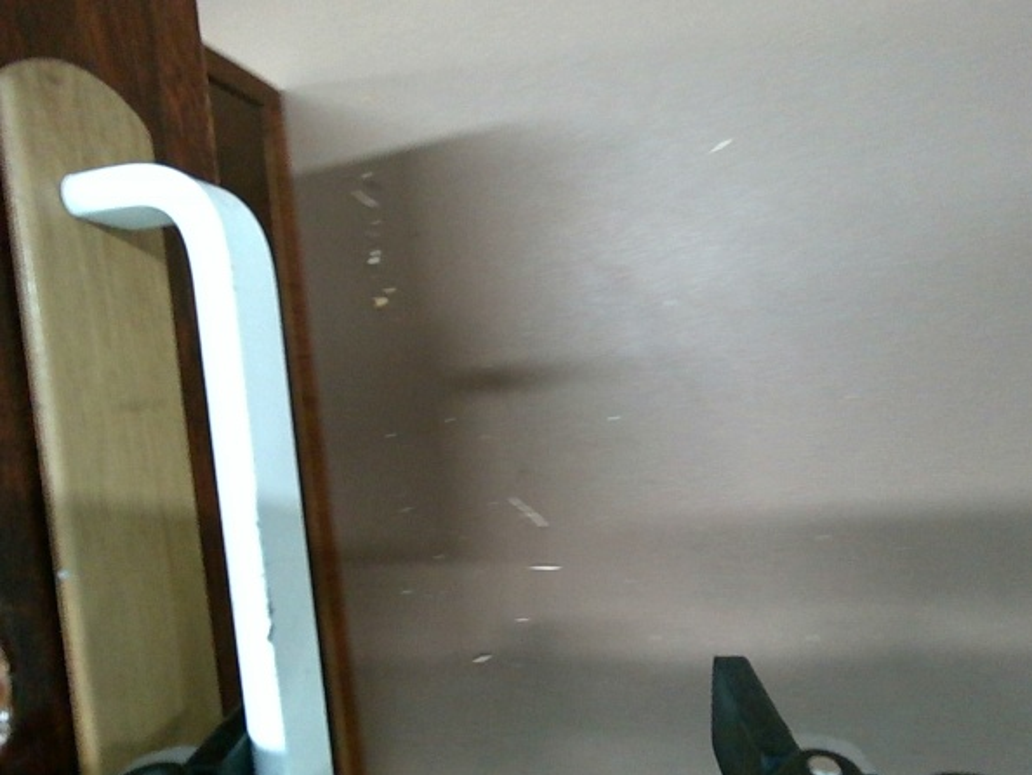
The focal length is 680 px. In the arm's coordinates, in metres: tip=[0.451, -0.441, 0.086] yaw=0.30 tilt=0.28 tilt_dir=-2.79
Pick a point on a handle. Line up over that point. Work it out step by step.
Handle: pixel (141, 195)
Going straight down, the gripper lands at: (603, 563)
Gap right in the image ≈ -0.048 m
Gap up in the image ≈ 0.108 m
Image right, in the arm's axes = (cos(yaw), sin(yaw)) = (cos(0.30), sin(0.30)) = (0.955, 0.296)
Image up, in the arm's axes = (-sin(yaw), cos(yaw)) = (-0.296, 0.955)
Move = gap right × image right + gap up × image up = -0.048 × (0.955, 0.296) + 0.108 × (-0.296, 0.955) = (-0.078, 0.089) m
Target = tip + move = (0.451, -0.441) + (-0.078, 0.089) = (0.373, -0.352) m
Length of the move = √((-0.078)² + 0.089²) = 0.118 m
Lined up before moving (within 0.02 m)? 0.118 ≥ 0.02, so no
